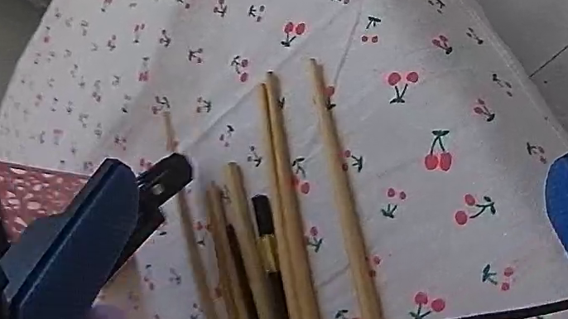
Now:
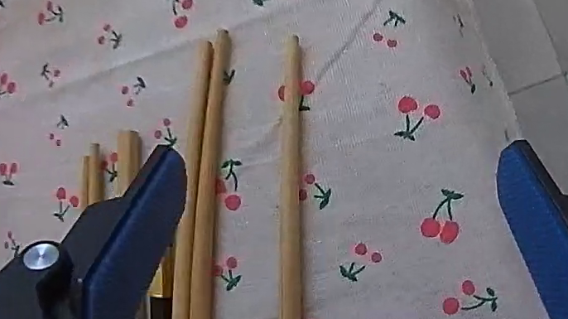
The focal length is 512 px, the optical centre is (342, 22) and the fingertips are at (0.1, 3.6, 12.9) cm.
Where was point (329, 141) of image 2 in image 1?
[353, 122]
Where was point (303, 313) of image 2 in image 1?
[366, 253]
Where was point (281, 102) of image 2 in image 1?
[316, 107]
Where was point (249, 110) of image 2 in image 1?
[300, 120]
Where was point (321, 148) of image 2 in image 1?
[349, 129]
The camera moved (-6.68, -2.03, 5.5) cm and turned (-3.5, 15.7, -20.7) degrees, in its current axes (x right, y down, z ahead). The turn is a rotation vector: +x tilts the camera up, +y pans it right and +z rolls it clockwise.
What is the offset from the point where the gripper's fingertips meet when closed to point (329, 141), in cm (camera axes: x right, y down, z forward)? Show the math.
Same point in image 1: (353, 122)
Lens distortion: small
With the camera's turn undone = (353, 122) rotated by (3.5, -15.7, 20.7) degrees = (181, 65)
Shift in x = 181 - 329 = -148 px
Pixels from centre = 181 - 342 = -161 px
Depth = (focal length * move right - pixels from centre * move ahead) / shift = (512 * (-6.68) - (-161) * 5.5) / (-148) = (-3420.16 - (-885.5)) / (-148) = -2534.66 / (-148) = 17.1 cm
Right of the camera = (x - centre x) * depth / focal length = (329 - 342) * 17.1 / 512 = -0.4 cm
Down from the camera = (y - centre y) * depth / focal length = (141 - 22) * 17.1 / 512 = 4.0 cm
From the fingertips = (right, down, depth) - fingertips = (-0.4, 4.0, 17.1) - (0.1, 3.6, 12.9) = (-0.5, 0.4, 4.2) cm
Between the fingers? no
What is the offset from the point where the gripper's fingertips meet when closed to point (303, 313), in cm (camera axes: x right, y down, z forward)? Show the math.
Same point in image 1: (366, 253)
Lens distortion: large, but it mostly cancels out here
With the camera's turn undone = (366, 253) rotated by (3.5, -15.7, 20.7) degrees = (147, 194)
Shift in x = 147 - 303 = -156 px
Pixels from centre = 147 - 342 = -195 px
Depth = (focal length * move right - pixels from centre * move ahead) / shift = (512 * (-6.68) - (-195) * 5.5) / (-156) = (-3420.16 - (-1072.5)) / (-156) = -2347.66 / (-156) = 15.0 cm
Right of the camera: about -1.3 cm
Down from the camera: about 9.6 cm
From the fingertips = (right, down, depth) - fingertips = (-1.3, 9.6, 15.0) - (0.1, 3.6, 12.9) = (-1.4, 6.0, 2.1) cm
Between the fingers? no
